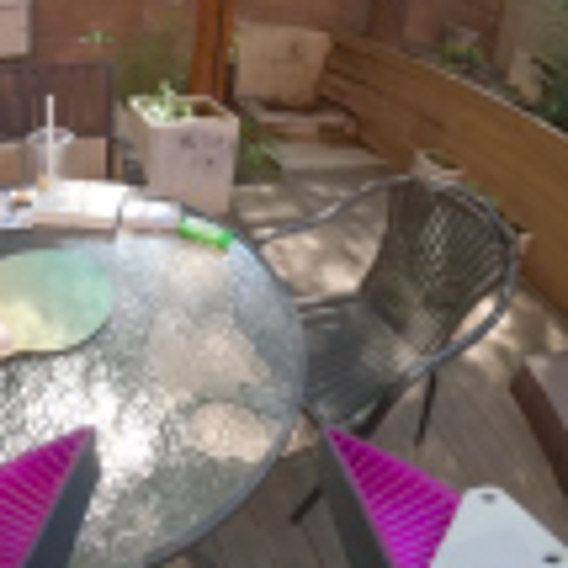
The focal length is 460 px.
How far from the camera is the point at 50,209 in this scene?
2.405ft

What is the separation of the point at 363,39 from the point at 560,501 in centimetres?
336.6

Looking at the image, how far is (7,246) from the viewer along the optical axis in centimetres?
67.1

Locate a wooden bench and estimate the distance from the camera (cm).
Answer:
(560,193), 219.2 cm

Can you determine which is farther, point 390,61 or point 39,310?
point 390,61

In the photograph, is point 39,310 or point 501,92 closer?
point 39,310

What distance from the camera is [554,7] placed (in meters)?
3.77

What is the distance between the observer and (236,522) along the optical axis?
1.12 metres

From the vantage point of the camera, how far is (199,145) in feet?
6.63

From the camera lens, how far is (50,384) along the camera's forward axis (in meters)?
0.49

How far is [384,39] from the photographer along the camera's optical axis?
328.6cm

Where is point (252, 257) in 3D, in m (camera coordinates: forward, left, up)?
(0.787, 0.053, 0.045)

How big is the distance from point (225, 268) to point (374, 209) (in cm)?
217.5

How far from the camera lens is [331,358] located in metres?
1.14

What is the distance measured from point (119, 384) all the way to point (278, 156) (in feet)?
9.26

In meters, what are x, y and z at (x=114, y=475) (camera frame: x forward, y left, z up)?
(0.425, 0.167, -0.199)

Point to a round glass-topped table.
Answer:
[172, 390]

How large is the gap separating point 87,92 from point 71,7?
2241mm

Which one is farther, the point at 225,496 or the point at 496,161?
the point at 496,161
